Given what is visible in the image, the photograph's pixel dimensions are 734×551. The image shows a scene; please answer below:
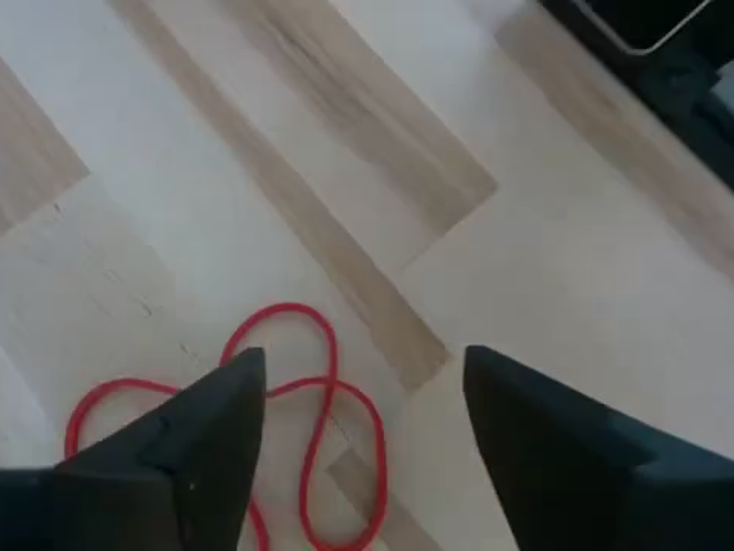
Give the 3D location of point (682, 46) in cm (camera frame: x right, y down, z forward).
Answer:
(9.1, -6.6, 15.1)

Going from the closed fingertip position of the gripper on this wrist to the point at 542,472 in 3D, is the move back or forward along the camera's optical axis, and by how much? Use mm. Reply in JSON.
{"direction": "back", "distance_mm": 31}

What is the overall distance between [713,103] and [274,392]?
6.08 inches

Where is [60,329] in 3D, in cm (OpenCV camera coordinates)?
(-7.8, 1.4, 11.9)

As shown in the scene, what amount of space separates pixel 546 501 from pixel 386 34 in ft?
0.439

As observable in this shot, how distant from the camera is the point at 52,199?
12.6 centimetres

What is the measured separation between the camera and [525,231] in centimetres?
14.4

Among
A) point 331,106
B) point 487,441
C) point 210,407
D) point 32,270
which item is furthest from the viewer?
point 331,106

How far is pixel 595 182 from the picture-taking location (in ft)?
0.494

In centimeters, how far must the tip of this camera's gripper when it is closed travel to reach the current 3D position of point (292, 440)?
3.0

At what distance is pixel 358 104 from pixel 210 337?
0.259 ft

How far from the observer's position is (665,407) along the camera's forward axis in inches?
5.39

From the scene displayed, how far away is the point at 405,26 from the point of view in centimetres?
15.5

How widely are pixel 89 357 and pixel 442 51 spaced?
0.133m

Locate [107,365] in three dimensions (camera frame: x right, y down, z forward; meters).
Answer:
(-0.065, 0.022, 0.118)

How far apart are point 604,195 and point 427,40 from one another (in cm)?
7.0

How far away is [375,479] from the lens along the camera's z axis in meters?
0.121

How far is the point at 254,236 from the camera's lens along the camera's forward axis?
0.432 ft

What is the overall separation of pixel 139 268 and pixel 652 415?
5.53 inches

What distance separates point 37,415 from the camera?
113mm

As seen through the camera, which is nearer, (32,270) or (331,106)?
(32,270)

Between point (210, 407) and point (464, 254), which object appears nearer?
point (210, 407)

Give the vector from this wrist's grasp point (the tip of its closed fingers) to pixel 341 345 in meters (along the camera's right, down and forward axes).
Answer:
(-0.008, -0.002, 0.018)

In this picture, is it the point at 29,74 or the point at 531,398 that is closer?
the point at 531,398

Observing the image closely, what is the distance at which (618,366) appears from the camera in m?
0.138

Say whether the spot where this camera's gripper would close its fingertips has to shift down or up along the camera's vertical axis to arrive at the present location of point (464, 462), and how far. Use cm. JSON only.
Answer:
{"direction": "down", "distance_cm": 2.7}

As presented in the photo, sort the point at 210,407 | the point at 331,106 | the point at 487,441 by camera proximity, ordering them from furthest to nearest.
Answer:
the point at 331,106
the point at 487,441
the point at 210,407
